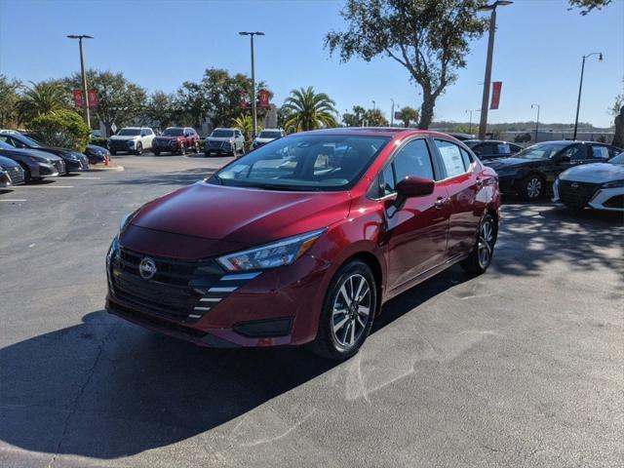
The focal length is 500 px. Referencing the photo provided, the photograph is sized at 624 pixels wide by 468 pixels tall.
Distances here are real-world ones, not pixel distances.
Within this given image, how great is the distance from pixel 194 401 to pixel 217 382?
0.27 m

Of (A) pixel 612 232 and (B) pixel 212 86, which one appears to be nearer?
(A) pixel 612 232

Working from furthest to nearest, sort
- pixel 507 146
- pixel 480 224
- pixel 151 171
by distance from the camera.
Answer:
pixel 151 171
pixel 507 146
pixel 480 224

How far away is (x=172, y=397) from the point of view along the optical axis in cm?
327

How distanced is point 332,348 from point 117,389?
1479mm

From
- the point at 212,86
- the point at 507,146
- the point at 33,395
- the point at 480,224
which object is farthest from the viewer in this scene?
the point at 212,86

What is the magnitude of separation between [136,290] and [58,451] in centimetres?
107

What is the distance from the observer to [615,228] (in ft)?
30.5

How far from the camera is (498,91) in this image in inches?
809

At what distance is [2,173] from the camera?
1173 centimetres

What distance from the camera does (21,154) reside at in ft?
47.1

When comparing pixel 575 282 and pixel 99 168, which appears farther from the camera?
pixel 99 168

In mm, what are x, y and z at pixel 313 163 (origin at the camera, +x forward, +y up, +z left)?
(4445, 622, -13)

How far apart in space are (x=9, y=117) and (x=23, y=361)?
136ft

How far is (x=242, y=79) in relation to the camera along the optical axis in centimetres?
6141

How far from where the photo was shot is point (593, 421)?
3107 mm

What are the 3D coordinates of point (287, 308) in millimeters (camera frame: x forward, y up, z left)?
(3207, -474, 158)

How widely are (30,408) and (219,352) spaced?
133 cm

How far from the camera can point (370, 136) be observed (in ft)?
15.3

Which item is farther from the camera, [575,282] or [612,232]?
[612,232]

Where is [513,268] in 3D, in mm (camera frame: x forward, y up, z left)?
(6492, -445, -2589)

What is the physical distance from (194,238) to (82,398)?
1.24m

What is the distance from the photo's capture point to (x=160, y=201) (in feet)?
13.5
